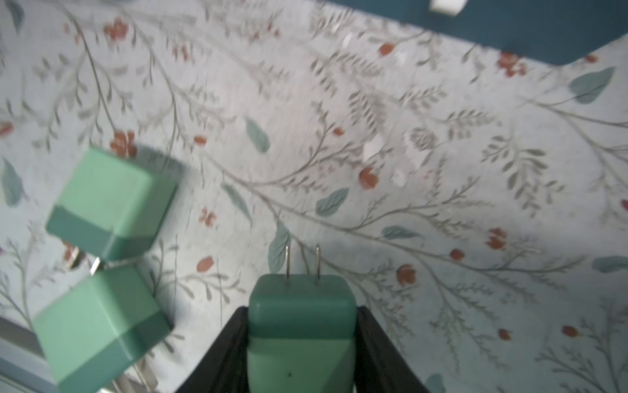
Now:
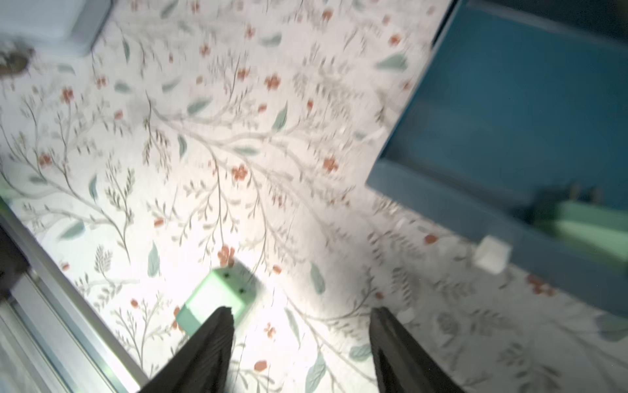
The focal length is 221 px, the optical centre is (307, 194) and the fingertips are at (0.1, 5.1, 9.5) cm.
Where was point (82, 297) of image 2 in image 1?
out of view
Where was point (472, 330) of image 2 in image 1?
[450, 137]
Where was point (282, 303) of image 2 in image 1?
[217, 179]
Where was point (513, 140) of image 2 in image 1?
out of view
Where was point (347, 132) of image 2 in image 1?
out of view
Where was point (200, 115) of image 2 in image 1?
out of view
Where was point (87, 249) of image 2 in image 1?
out of view
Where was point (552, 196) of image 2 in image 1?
out of view
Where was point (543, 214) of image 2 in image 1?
out of view
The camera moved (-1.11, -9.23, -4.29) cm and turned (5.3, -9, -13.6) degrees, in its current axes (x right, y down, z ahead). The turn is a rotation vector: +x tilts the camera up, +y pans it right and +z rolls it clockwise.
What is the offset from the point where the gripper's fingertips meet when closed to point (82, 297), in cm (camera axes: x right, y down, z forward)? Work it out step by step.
Match in image 1: out of view, so can't triangulate
Depth by eye ~ 21.2 cm
Right of the camera ~ -21.7 cm
Down from the camera ~ 9.3 cm
Offset = (right, down, depth) - fingertips = (-21.7, 9.3, 21.2) - (0.1, 5.1, 9.5) = (-21.8, 4.2, 11.7) cm
Is that point where the fingertips would close? no
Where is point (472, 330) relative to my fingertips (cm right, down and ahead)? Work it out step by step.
Match in image 1: (450, 137)
Lens distortion: small, but non-square pixels can throw off triangulation
Depth by eye ~ 16.6 cm
Right of the camera ~ 12.5 cm
Down from the camera ~ 9.6 cm
Offset = (right, down, depth) - fingertips = (12.5, 9.6, 16.6) - (0.1, 5.1, 9.5) = (12.4, 4.5, 7.1) cm
Is that point where the fingertips would close? no
